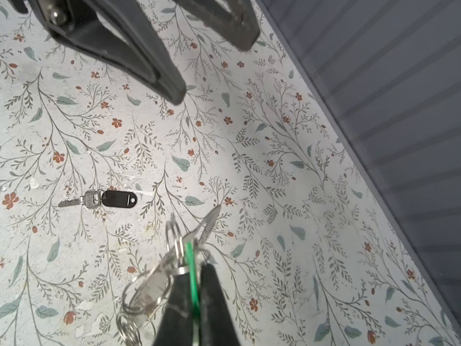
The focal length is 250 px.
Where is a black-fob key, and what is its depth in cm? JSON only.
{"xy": [123, 199], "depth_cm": 35.6}
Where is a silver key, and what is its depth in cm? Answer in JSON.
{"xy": [90, 199], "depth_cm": 34.4}
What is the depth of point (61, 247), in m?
0.314
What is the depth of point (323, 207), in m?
0.454
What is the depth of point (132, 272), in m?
0.326
